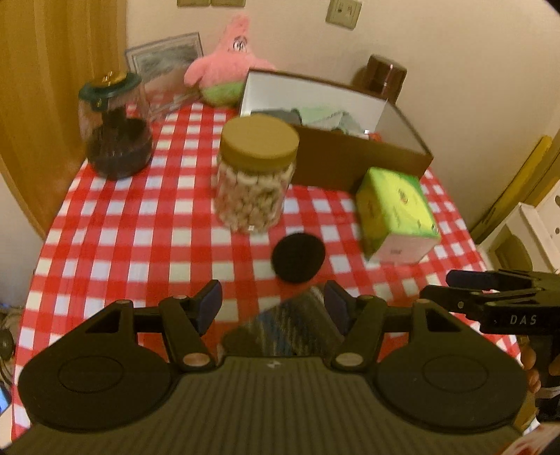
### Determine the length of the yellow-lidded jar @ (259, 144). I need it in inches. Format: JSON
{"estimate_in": 6.4}

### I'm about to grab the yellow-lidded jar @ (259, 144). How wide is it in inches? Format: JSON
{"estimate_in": 3.6}

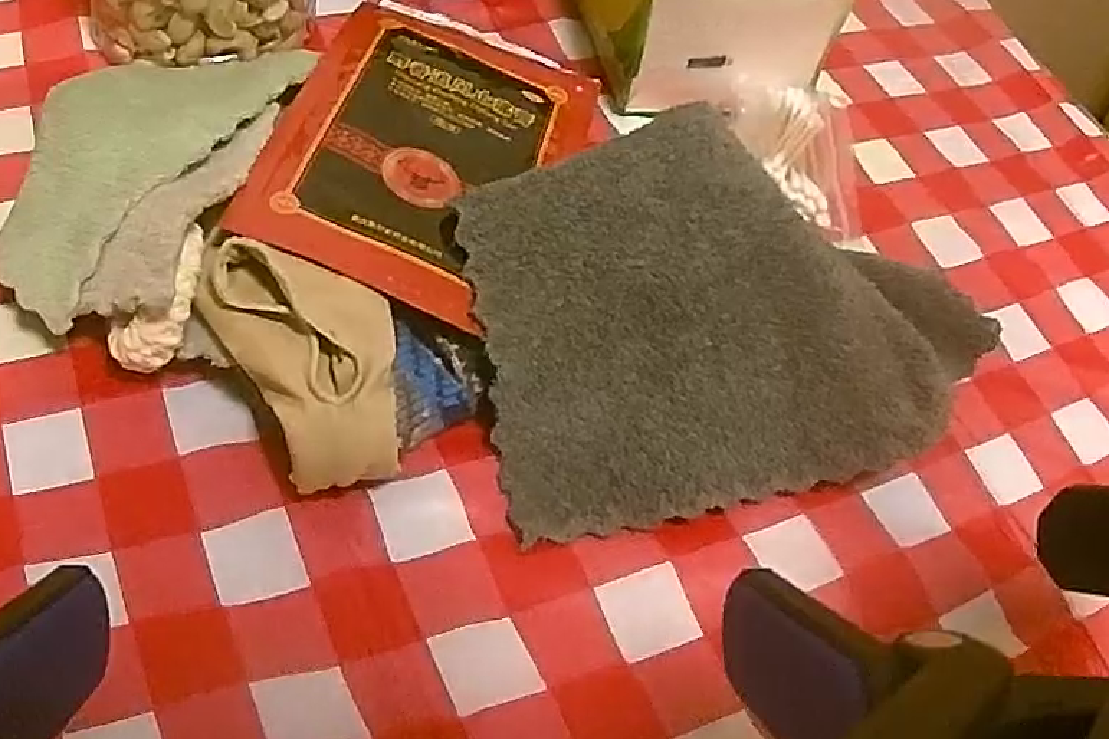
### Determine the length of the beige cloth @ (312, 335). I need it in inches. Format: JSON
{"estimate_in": 3.3}

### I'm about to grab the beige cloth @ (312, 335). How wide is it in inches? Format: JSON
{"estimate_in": 1.9}

